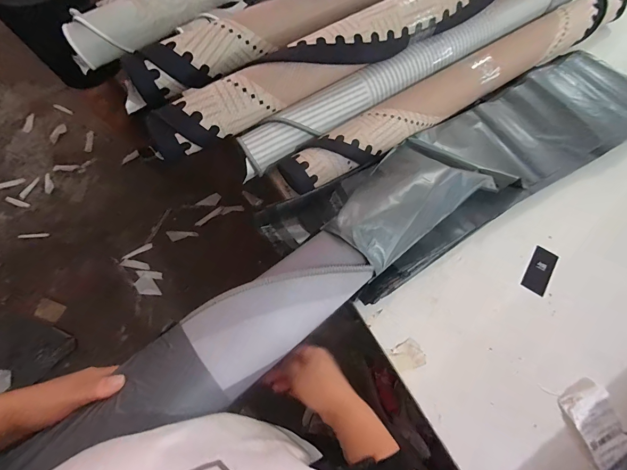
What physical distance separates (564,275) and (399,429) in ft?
1.544

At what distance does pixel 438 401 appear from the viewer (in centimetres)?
50.8

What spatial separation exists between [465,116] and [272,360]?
62.6cm

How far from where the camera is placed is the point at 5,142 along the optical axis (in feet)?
5.826

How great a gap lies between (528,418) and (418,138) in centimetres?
50.6

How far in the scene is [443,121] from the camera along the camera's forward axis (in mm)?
659

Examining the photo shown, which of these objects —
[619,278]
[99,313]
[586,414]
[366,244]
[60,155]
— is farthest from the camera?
[60,155]

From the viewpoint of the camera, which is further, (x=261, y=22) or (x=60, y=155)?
(x=60, y=155)

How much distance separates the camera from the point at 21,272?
1.504m

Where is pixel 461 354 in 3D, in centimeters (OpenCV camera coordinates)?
(24.3, 19.5, 53.2)

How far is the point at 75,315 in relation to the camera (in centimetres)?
140.4

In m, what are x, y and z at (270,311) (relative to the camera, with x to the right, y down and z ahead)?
(-0.053, 0.092, 0.390)

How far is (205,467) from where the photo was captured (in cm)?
27.4

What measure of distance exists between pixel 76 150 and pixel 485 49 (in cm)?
198.8

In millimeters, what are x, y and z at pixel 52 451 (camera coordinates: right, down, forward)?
(-248, 205, 310)

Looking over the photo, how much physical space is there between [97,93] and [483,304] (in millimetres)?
2104

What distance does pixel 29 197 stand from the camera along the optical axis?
1.596m

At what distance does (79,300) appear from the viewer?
1.423m

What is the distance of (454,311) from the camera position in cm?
55.6

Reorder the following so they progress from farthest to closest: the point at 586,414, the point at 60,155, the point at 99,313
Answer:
1. the point at 60,155
2. the point at 99,313
3. the point at 586,414

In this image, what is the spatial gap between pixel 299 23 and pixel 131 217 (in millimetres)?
1286

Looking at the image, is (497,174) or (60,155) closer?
(497,174)

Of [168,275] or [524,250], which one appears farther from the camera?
[168,275]
